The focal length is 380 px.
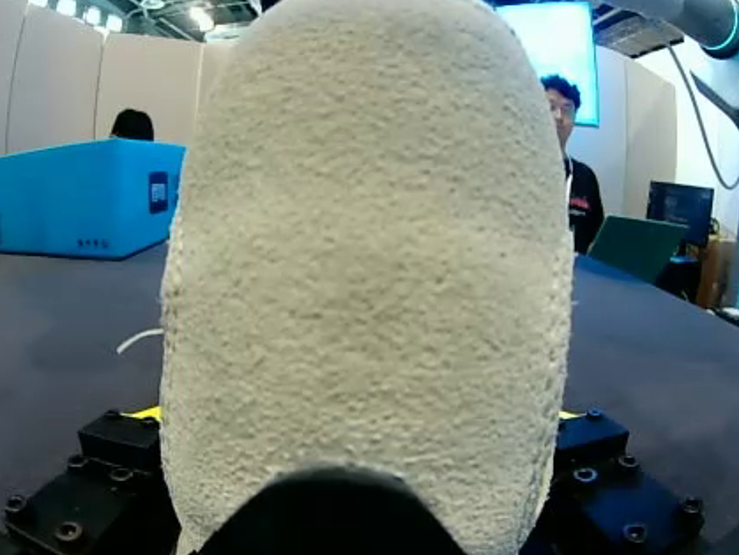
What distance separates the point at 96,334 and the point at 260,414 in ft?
0.72

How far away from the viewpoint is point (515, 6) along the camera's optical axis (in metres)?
1.46

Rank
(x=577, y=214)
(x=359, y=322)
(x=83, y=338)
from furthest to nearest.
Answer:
(x=577, y=214)
(x=83, y=338)
(x=359, y=322)

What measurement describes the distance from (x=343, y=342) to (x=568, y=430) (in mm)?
62

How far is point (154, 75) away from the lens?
80.17 inches

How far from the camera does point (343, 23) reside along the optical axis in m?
0.05

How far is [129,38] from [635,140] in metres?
3.60

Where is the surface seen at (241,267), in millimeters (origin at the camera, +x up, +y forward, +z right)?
(1, 48, -17)

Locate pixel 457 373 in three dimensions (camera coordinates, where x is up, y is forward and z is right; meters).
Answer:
(-0.013, 0.047, 0.011)

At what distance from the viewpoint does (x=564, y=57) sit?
1.40m

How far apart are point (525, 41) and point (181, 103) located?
7.690ft

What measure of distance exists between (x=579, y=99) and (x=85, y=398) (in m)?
1.54

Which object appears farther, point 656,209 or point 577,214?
point 656,209

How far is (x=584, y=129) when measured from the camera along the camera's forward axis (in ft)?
6.44

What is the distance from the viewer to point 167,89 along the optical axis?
215.7 centimetres

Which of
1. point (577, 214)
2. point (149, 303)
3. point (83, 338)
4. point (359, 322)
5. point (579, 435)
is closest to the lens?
point (359, 322)

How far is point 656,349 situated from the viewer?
210mm

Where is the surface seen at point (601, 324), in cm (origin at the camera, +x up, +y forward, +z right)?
(-4.0, 25.9, 18.8)

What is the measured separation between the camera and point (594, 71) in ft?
4.37

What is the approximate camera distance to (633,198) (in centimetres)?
211.7

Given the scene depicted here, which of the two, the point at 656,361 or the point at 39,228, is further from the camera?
the point at 39,228

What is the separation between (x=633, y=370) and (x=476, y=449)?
0.21m

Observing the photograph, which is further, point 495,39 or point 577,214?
point 577,214
